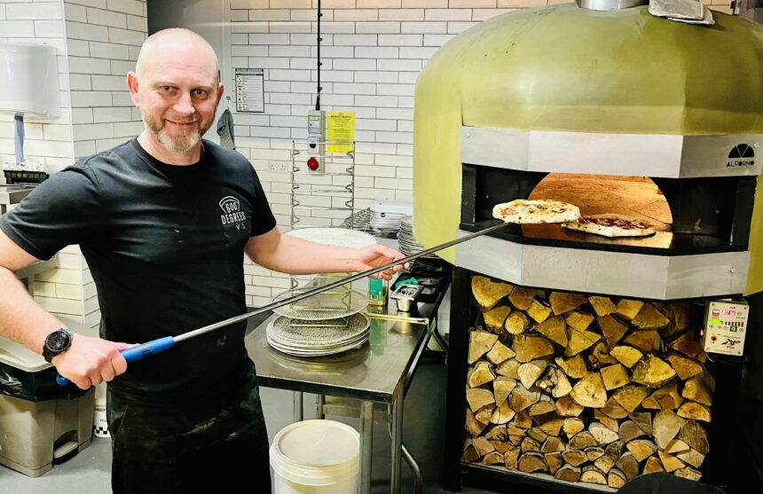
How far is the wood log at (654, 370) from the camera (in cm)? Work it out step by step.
Edge pixels: (631, 374), (676, 374)
Physical size ≈ 19.5 cm
Size in pixels = 676 - 631 = 45 px
Focal length ≈ 620 px
Depth = focal length × physical size / size in pixels = 620 × 19.5 / 45 = 268.7 cm
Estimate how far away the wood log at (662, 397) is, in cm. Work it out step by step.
Edge pixels: (641, 406), (680, 388)
Physical size ≈ 18.5 cm
Size in pixels = √((680 - 641)² + (406 - 388)²) = 43 px
Depth = focal length × physical size / size in pixels = 620 × 18.5 / 43 = 266.7 cm
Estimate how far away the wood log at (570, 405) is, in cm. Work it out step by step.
Edge pixels: (556, 407), (583, 407)
Physical size ≈ 12.8 cm
Size in pixels = 583 - 556 = 27 px
Depth = focal length × physical size / size in pixels = 620 × 12.8 / 27 = 293.9 cm
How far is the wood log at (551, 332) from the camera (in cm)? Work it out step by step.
Edge pixels: (538, 324), (567, 345)
Physical size ≈ 16.2 cm
Size in pixels = √((567 - 538)² + (345 - 324)²) = 36 px
Depth = focal length × physical size / size in pixels = 620 × 16.2 / 36 = 279.0 cm
